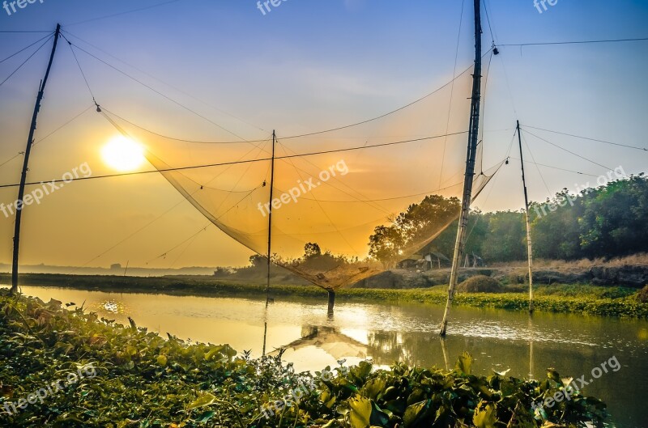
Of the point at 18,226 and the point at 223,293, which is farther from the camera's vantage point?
the point at 223,293

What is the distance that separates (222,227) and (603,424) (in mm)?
13251

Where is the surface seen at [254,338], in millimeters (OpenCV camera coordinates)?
(-1714, 3088, 10906)

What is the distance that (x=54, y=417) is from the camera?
12.8 ft

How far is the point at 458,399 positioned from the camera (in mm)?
3539

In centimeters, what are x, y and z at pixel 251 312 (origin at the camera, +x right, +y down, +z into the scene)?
(-278, 379, 1688)

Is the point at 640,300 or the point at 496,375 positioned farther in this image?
the point at 640,300

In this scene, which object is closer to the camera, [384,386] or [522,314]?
[384,386]

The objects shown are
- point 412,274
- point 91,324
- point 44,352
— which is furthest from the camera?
point 412,274

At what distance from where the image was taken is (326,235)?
18.6 metres

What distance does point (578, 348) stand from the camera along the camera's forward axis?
1052 centimetres

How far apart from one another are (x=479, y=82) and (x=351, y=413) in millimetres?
11344

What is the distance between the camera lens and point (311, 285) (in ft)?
110

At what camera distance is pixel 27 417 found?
379cm

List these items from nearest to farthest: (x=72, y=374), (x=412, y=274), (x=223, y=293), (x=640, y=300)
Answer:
1. (x=72, y=374)
2. (x=640, y=300)
3. (x=223, y=293)
4. (x=412, y=274)

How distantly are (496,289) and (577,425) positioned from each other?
26641 millimetres

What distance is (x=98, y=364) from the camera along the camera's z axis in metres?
5.55

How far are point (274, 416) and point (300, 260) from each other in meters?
14.4

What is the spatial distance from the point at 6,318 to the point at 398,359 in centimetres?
701

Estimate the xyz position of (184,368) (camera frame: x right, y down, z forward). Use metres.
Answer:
(-1.83, 2.03, 5.77)

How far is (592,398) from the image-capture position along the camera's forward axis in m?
4.06

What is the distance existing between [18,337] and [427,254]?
4151 centimetres

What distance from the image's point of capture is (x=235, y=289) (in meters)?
27.9
